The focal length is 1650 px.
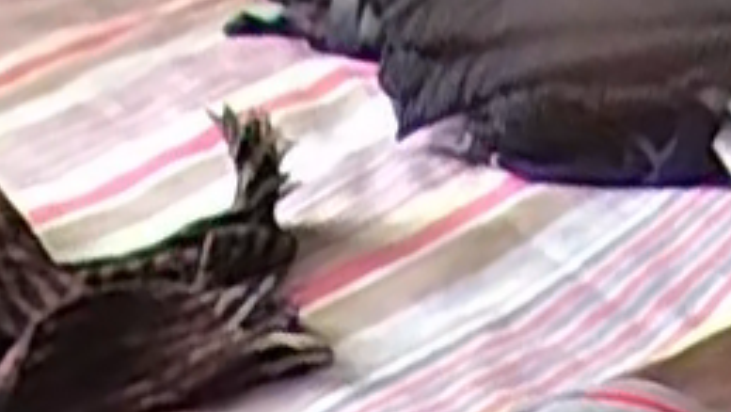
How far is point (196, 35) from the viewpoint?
4.095 ft

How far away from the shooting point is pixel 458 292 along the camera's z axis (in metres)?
0.909

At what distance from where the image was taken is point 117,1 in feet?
4.496

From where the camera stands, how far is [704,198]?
3.245 feet

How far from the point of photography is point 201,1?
1.335m

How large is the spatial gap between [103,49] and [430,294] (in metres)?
0.445

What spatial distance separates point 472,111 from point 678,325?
0.689 ft

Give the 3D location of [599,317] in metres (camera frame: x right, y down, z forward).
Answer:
(0.125, 0.060, 0.873)

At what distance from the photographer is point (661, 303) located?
35.76 inches

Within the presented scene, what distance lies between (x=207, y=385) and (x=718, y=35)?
52.7 centimetres

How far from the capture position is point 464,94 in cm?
100.8

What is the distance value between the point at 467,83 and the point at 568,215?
10.3 centimetres

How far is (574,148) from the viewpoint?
994 mm

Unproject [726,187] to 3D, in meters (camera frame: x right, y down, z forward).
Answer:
(0.218, -0.012, 0.985)

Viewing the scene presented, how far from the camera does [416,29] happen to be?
1039 mm

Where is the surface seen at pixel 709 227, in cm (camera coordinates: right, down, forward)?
(20.7, 1.2, 97.9)
